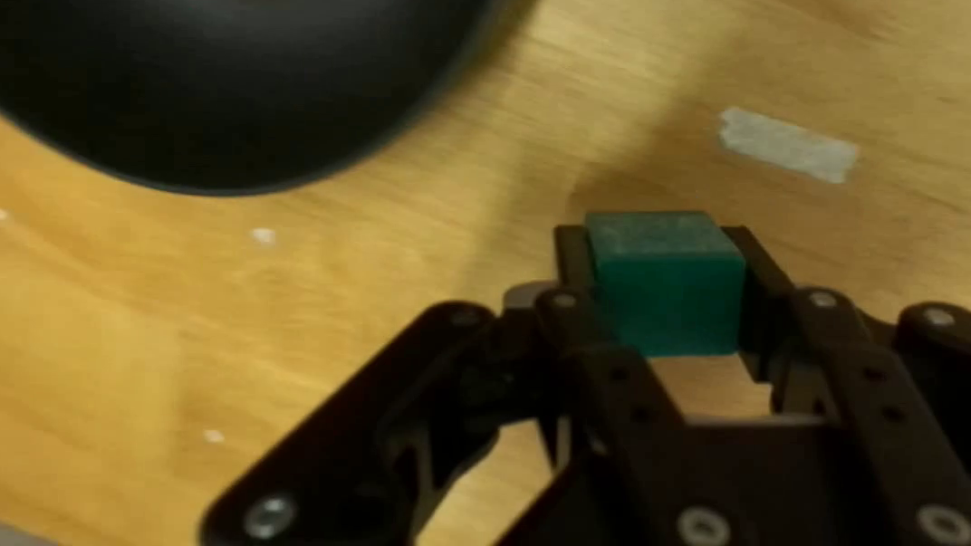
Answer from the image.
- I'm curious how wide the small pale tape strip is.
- approx. 0.5 inches
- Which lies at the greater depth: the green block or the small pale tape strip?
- the small pale tape strip
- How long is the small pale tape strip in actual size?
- approx. 1.6 inches
